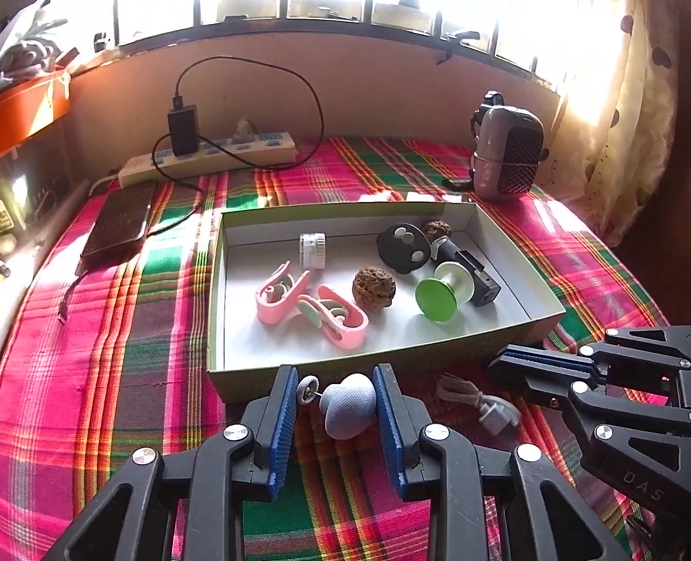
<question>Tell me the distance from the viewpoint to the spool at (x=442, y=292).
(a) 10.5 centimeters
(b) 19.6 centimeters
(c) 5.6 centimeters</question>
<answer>b</answer>
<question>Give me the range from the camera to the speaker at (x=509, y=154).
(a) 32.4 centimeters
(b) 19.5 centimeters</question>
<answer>a</answer>
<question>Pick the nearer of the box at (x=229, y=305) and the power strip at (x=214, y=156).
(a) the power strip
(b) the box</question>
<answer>b</answer>
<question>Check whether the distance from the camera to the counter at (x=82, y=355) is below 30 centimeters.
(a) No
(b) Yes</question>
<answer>b</answer>
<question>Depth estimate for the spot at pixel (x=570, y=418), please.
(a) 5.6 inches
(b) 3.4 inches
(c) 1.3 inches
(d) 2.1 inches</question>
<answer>b</answer>
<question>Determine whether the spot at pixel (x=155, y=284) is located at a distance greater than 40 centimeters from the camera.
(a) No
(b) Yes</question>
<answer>a</answer>
